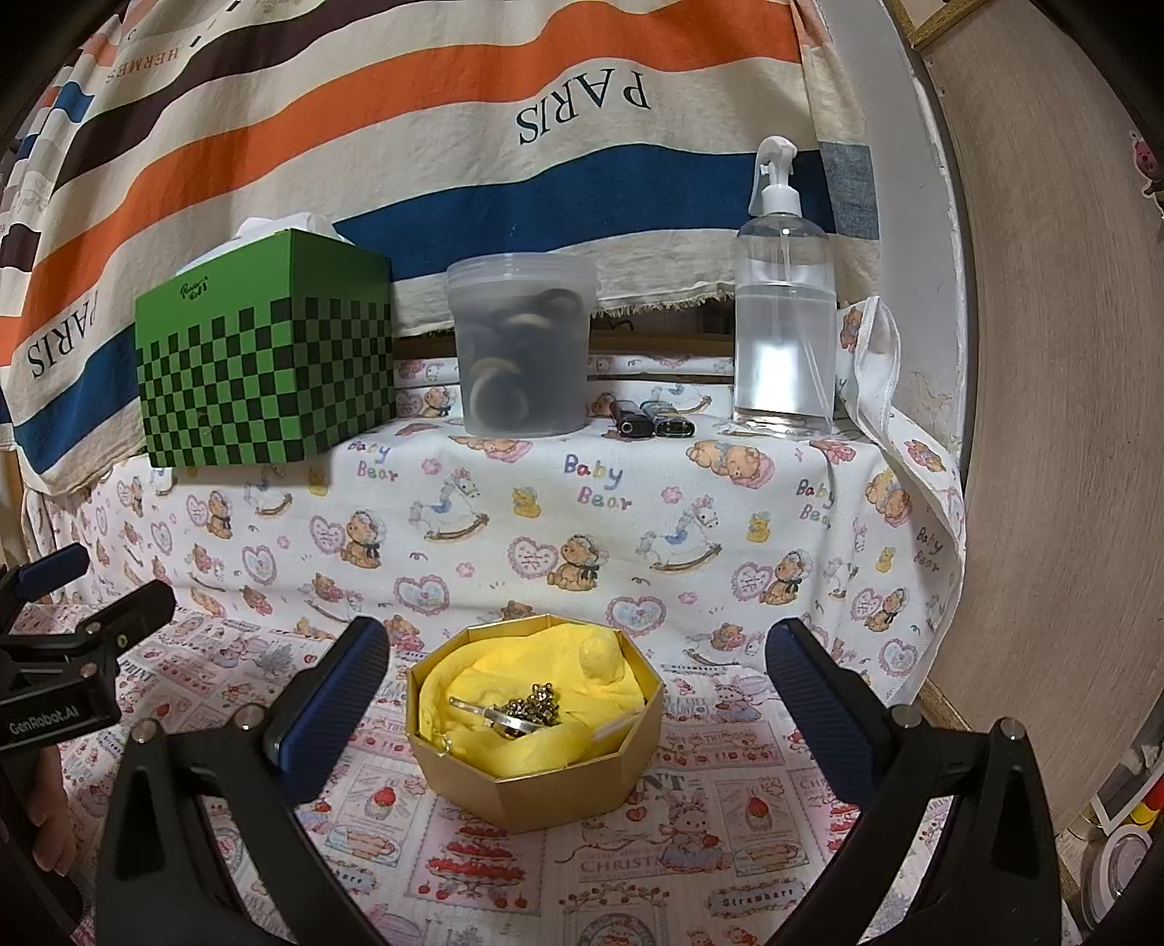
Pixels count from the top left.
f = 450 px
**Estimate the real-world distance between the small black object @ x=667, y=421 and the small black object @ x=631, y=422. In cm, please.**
2.1 centimetres

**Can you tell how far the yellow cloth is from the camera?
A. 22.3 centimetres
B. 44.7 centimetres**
A

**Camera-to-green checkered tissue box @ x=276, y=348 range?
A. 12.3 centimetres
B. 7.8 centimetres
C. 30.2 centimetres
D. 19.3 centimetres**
D

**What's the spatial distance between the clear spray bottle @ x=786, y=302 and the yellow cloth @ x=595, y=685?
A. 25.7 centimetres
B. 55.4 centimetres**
A

